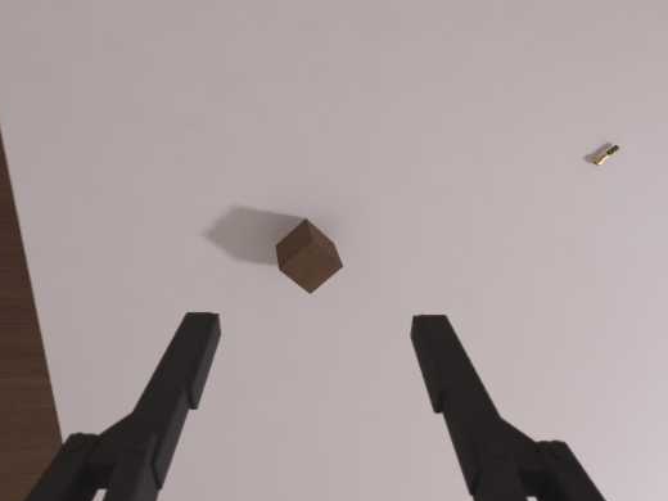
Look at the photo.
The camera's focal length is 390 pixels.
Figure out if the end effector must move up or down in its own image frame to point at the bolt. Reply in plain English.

Seen from the hand camera, aiming at the bolt calls for a shift up.

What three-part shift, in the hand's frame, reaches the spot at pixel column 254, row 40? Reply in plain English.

From the current fingertip position, the spot at pixel column 254, row 40 is reached by moving 3.6 cm to the left, 9.4 cm up and 13.4 cm forward.

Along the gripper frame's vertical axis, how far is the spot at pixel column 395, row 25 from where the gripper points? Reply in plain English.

In the end effector's frame, the spot at pixel column 395, row 25's up/down displacement from the approach line is 10.3 cm up.

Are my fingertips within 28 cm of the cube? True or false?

True

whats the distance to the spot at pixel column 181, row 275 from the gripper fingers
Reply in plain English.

The distance from the fingertips to the spot at pixel column 181, row 275 is 17.6 cm.

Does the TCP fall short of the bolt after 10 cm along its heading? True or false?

True

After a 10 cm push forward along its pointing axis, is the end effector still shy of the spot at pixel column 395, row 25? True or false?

True

